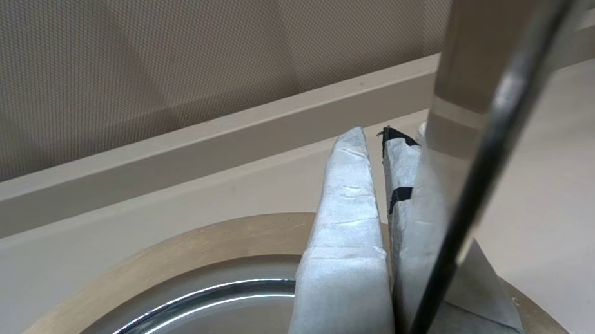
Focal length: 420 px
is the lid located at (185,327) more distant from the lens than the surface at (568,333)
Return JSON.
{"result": true}
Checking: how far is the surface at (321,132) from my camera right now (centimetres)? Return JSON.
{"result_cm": 25.3}
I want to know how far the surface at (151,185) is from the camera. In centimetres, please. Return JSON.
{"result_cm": 24.7}
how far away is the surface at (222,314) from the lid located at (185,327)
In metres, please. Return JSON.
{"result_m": 0.017}
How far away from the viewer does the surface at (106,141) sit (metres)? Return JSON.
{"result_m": 0.259}
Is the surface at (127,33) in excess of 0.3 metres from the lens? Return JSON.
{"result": false}
